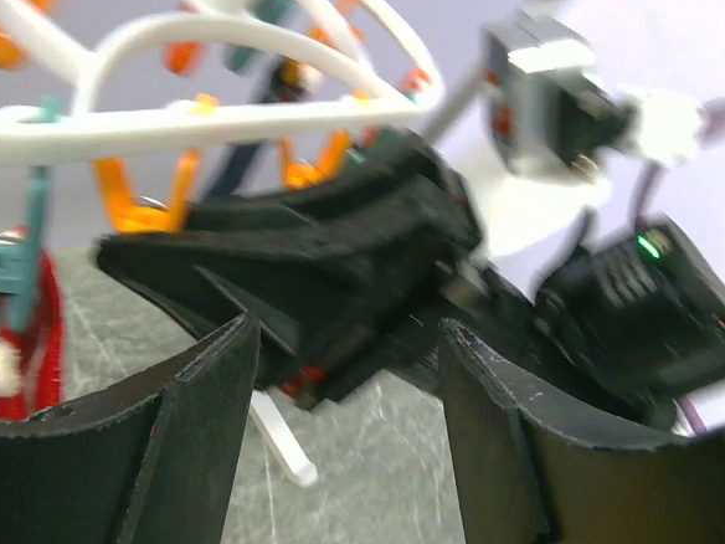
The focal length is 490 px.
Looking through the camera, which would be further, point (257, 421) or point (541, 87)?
point (257, 421)

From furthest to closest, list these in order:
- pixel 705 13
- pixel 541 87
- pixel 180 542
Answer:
pixel 705 13 → pixel 541 87 → pixel 180 542

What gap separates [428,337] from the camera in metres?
0.170

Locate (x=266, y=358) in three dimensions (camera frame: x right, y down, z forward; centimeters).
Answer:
(-3.5, 3.2, 18.0)

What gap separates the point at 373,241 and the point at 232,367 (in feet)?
0.192

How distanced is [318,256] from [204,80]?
0.494 m

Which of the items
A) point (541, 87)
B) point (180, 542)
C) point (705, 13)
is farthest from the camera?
point (705, 13)

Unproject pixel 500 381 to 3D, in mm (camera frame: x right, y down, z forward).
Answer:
(27, 21, 94)

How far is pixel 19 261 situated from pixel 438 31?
68.5 centimetres

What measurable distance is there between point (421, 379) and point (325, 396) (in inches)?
1.48

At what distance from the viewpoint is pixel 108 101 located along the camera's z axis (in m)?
0.529

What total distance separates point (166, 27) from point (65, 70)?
0.042 meters

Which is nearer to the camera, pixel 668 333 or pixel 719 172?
pixel 668 333

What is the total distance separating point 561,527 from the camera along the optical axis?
61 millimetres

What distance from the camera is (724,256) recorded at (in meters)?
0.641

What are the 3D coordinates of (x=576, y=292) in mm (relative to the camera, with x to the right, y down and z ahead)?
(87, 8, 196)

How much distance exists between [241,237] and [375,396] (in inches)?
26.85

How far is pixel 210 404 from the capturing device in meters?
0.106

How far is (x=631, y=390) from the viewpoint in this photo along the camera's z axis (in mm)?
193

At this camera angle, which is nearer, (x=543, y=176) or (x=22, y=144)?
(x=22, y=144)

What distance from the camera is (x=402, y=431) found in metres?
0.797

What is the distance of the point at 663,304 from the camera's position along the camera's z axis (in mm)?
175

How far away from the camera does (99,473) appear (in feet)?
0.208
